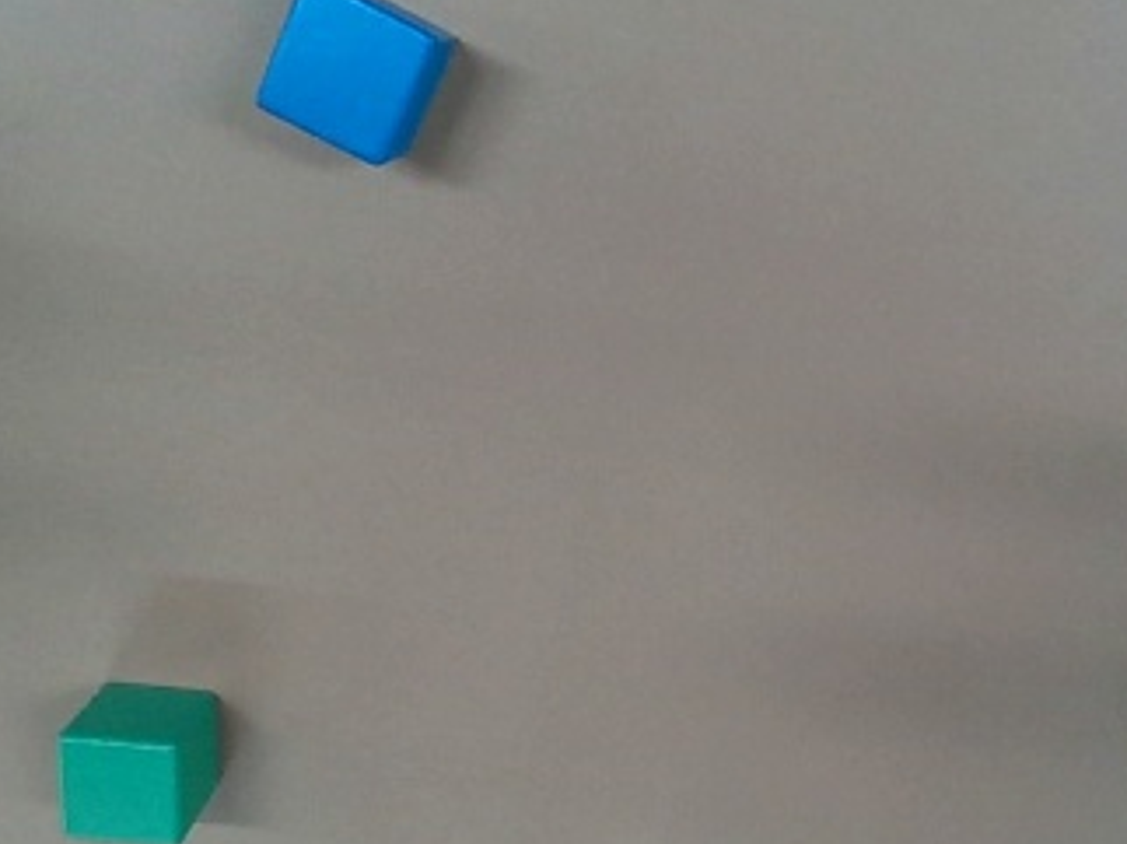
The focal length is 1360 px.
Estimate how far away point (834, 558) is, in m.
0.583
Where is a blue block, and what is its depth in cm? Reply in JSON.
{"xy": [358, 68], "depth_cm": 46.7}
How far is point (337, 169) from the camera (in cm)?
52.9
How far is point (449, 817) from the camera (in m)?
0.622
